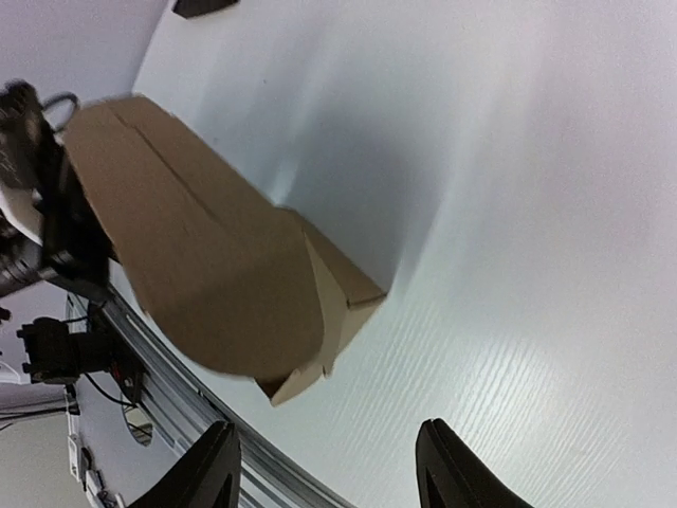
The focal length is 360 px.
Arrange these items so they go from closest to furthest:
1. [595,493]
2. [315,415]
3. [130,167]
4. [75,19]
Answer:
[130,167] → [595,493] → [315,415] → [75,19]

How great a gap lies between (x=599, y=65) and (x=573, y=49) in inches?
0.85

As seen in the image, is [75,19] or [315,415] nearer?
[315,415]

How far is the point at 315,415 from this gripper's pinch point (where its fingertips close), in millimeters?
221

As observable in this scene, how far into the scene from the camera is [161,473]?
420 millimetres

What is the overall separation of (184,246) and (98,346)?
0.48 metres

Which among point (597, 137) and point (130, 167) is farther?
point (597, 137)

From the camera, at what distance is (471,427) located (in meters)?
0.23

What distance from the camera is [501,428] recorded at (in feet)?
0.70

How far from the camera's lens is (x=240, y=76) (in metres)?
0.36

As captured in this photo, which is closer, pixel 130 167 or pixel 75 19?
pixel 130 167

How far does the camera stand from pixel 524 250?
21.3cm

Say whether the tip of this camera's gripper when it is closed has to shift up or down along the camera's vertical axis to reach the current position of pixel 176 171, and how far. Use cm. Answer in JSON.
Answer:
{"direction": "up", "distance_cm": 8.3}

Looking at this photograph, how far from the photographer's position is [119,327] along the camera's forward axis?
478mm

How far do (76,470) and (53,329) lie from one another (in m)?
0.51

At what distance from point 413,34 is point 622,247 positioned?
22.4 cm

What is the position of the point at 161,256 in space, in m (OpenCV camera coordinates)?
(-0.050, 0.001, 0.098)

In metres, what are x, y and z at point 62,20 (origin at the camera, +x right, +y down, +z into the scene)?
(-0.418, -0.365, 0.376)

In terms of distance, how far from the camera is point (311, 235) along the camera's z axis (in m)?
0.29

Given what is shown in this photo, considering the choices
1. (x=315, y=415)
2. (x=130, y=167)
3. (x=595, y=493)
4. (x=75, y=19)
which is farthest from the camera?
(x=75, y=19)

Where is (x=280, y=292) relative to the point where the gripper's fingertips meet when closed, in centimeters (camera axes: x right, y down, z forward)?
(-1.6, -4.0, 2.3)

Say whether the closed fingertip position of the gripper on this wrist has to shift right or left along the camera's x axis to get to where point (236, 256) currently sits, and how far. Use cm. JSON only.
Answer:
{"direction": "left", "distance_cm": 2.8}

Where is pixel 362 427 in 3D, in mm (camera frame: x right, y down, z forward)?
(25, 140, 272)

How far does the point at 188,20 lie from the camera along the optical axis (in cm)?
43.8

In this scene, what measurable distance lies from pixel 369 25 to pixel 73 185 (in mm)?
267

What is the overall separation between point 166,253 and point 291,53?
0.30 metres

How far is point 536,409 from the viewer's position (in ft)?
0.66
